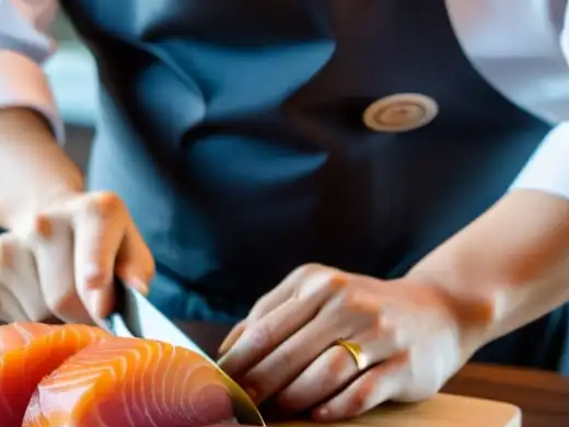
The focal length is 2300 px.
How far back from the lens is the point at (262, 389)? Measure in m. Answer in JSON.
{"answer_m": 1.26}

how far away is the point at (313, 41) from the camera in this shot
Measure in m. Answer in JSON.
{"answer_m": 1.42}

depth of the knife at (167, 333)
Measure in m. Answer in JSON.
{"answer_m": 1.26}

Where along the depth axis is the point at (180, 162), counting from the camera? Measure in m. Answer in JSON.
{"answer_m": 1.50}

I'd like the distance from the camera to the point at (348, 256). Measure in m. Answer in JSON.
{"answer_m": 1.51}

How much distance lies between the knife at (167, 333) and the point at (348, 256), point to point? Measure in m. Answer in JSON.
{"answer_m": 0.29}

